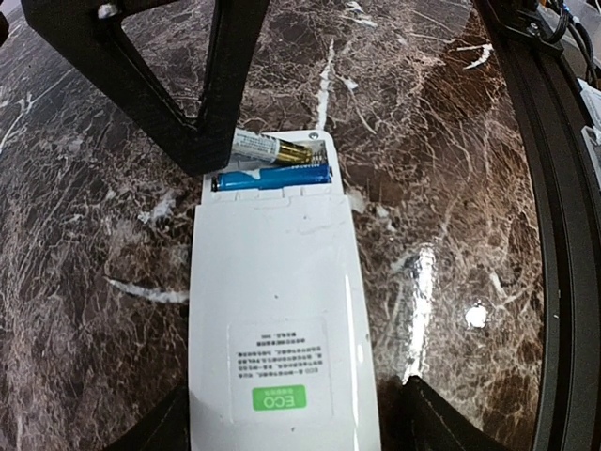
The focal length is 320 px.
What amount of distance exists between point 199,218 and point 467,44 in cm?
21.7

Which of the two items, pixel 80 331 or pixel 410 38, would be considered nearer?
pixel 80 331

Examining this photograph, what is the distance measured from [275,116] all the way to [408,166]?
6.7 cm

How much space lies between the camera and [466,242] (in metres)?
0.12

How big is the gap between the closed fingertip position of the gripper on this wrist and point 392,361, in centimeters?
3.4

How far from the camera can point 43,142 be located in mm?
154

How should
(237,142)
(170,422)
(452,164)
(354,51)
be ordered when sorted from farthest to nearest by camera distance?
(354,51) > (452,164) > (237,142) > (170,422)

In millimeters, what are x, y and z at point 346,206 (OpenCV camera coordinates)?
(18, -7, 109)

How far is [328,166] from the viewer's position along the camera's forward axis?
11.8cm

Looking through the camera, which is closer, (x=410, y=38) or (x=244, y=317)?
(x=244, y=317)

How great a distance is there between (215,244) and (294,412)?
0.06m

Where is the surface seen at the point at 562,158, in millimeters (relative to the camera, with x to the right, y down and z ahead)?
(155, -39, 137)

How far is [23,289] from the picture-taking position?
0.373 feet

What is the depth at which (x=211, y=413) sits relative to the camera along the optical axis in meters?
0.08

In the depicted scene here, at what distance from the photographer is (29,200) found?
13.5 centimetres

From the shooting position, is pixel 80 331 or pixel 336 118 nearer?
pixel 80 331

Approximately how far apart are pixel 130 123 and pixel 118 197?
48 millimetres

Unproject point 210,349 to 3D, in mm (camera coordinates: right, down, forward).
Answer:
(-24, 36, 88)

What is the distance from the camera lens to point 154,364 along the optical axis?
102mm

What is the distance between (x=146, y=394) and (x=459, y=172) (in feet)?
0.52

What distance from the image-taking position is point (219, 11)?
0.231 feet

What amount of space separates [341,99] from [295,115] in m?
0.03

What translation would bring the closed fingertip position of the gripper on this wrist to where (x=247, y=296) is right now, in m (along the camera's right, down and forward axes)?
(-0.016, -0.033, 0.003)

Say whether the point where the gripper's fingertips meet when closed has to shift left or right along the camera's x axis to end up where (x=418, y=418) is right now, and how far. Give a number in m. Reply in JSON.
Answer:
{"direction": "right", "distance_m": 0.029}

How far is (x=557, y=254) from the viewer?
114 mm

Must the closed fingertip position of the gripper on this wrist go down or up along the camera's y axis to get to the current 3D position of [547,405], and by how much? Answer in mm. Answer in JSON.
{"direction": "down", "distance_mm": 17}

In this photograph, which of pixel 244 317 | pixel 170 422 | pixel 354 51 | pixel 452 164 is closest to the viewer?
pixel 170 422
